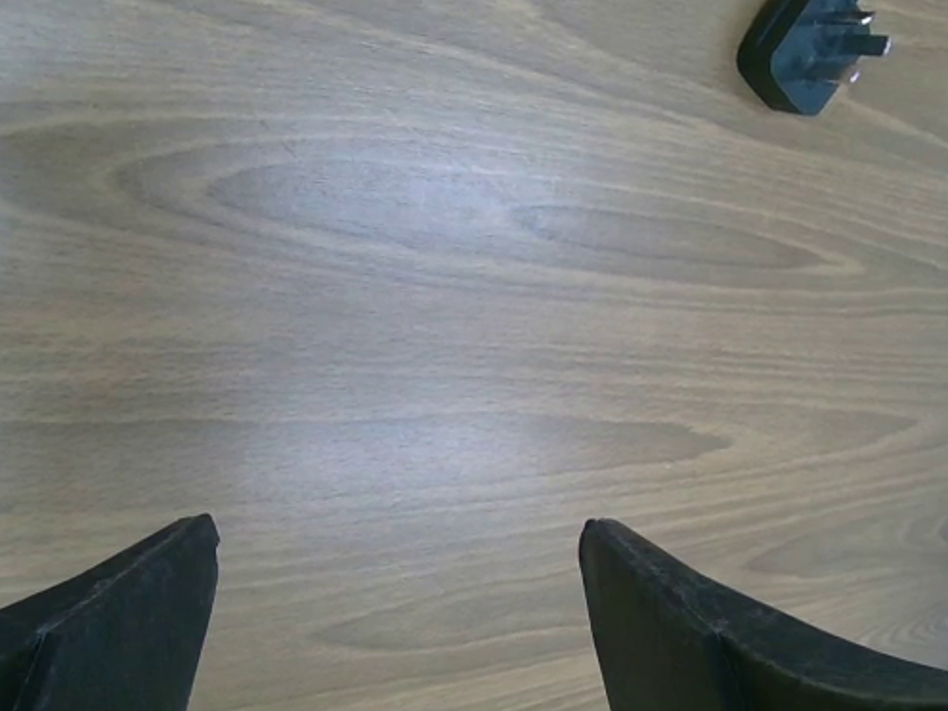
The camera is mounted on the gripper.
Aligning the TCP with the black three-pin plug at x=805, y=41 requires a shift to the right.
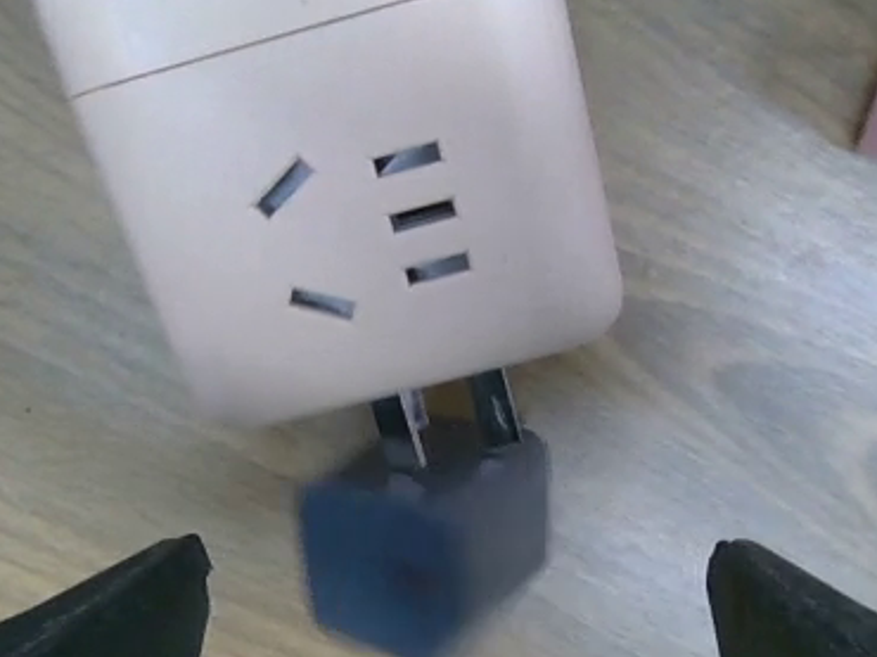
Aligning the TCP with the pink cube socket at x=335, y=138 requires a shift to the left.
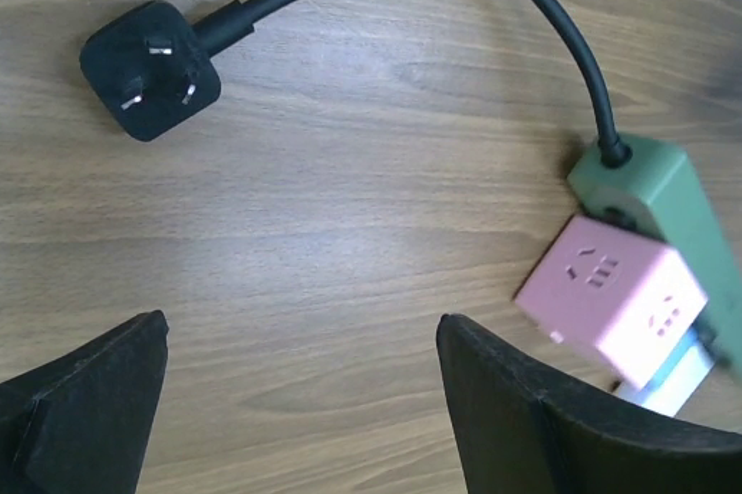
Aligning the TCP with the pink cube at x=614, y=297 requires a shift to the right.
